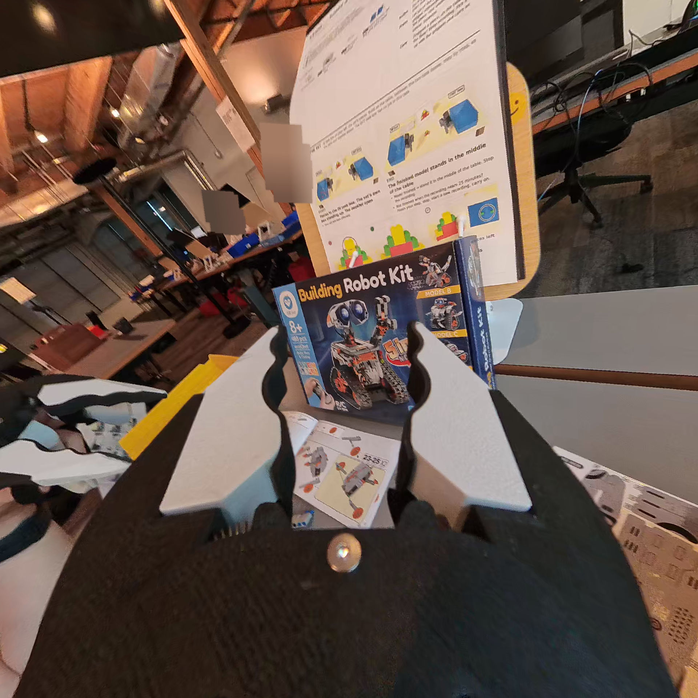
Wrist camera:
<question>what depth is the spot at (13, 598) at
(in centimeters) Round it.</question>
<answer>Approx. 29 centimetres</answer>
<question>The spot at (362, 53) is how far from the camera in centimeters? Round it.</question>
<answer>Approx. 34 centimetres</answer>
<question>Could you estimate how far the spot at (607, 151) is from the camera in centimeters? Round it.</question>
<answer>Approx. 148 centimetres</answer>
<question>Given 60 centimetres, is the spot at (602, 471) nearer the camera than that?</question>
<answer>Yes</answer>
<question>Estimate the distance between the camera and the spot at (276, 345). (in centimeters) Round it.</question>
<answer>Approx. 12 centimetres</answer>
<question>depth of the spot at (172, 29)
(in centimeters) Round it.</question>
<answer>Approx. 255 centimetres</answer>
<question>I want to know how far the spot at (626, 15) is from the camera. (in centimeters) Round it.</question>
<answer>Approx. 255 centimetres</answer>
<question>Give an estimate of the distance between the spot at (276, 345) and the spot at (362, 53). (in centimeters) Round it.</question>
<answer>Approx. 42 centimetres</answer>
